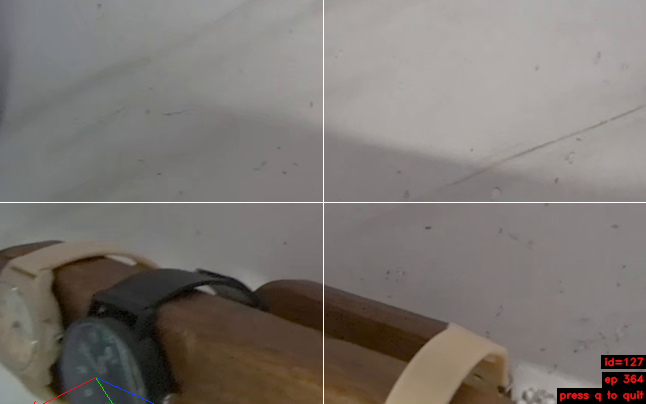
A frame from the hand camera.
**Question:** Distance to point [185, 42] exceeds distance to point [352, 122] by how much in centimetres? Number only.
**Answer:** 7.2

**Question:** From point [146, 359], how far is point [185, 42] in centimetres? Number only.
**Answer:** 19.6

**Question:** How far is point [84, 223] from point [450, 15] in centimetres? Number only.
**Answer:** 24.5

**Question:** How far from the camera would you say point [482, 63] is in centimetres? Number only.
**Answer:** 21.3

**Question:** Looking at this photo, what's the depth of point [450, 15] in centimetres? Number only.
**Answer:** 22.5

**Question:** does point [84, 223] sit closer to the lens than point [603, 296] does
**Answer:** no

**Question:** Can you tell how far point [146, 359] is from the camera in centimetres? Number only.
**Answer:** 17.0

